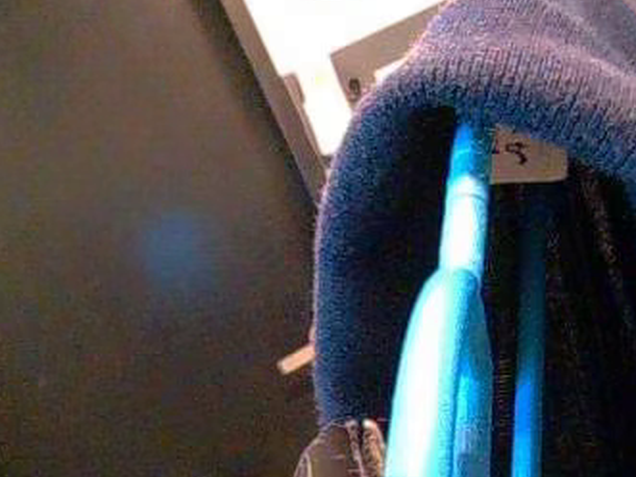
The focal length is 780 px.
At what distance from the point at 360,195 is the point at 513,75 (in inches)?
1.09

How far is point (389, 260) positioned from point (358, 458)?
47mm

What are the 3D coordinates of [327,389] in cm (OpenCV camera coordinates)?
(0.1, 2.5, 12.6)

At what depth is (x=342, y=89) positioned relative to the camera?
41.64 inches

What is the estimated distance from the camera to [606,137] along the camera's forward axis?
9.5 centimetres

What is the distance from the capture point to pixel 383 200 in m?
0.117

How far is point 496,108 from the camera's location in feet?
0.335

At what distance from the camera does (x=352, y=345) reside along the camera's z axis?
0.405 feet

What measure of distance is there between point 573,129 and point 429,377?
0.119 feet

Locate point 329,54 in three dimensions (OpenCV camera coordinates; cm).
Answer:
(1.2, -24.0, 105.7)

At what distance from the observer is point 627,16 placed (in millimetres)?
168

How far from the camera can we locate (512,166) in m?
0.137

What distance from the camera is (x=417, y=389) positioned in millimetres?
83

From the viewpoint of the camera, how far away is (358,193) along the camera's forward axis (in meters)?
0.116

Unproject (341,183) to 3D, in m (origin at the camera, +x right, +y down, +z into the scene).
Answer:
(0.003, -0.008, 0.116)
